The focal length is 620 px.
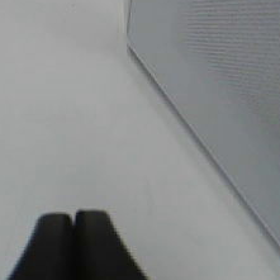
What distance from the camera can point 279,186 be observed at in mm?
322

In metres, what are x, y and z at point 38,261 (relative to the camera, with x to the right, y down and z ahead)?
(-0.016, 0.019, 0.097)

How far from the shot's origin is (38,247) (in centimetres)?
10.2

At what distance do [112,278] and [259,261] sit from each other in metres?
0.271

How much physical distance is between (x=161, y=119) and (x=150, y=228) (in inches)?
2.97

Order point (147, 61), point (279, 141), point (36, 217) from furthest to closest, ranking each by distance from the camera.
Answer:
point (147, 61), point (36, 217), point (279, 141)

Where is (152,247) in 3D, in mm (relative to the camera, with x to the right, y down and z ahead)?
(7, 60, 351)

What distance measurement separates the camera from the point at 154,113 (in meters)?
0.401

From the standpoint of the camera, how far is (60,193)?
1.199 feet

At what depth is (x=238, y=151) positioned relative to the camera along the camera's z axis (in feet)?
1.131

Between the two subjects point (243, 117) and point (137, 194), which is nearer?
point (243, 117)

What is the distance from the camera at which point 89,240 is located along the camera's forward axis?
0.106 metres

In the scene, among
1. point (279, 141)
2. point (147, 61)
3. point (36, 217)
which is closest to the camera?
point (279, 141)

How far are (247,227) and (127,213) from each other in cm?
6.8

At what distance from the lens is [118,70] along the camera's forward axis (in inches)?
16.46

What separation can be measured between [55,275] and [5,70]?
0.336 m

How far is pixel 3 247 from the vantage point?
1.132 feet

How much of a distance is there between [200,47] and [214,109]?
37 millimetres

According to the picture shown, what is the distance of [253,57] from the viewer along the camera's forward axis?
293 millimetres

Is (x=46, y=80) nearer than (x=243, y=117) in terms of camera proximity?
No

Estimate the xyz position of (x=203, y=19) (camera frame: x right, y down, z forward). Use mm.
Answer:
(32, -61, 318)

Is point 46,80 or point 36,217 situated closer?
point 36,217

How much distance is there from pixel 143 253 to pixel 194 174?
0.197ft
